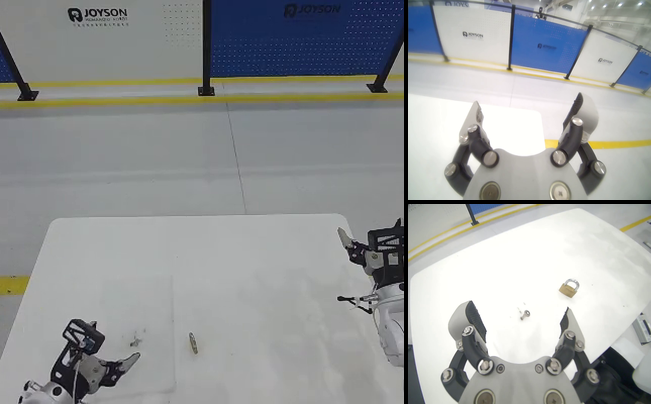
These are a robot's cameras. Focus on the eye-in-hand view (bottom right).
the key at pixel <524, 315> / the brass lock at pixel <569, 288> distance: 14.5 centimeters.
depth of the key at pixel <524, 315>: 25.2 centimeters.
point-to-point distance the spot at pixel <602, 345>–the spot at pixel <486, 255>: 48.9 centimeters.
